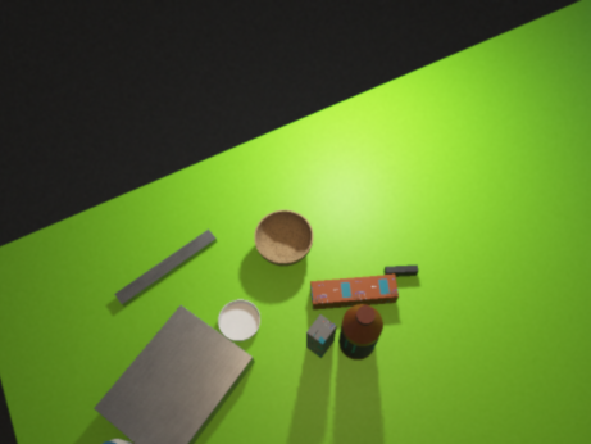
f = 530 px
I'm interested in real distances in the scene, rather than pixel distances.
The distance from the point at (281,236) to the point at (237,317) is 19 centimetres.
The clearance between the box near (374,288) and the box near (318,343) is 4 centimetres.
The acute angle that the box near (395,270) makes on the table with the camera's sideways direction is 3 deg.
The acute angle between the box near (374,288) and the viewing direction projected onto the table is 88 deg.
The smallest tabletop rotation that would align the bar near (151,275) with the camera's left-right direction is 39 deg.
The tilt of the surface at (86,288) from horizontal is 0 deg.
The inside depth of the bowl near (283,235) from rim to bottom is 6 centimetres.
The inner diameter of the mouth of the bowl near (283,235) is 11 centimetres.
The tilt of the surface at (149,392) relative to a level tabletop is 0 deg.
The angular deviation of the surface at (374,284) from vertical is 90 deg.
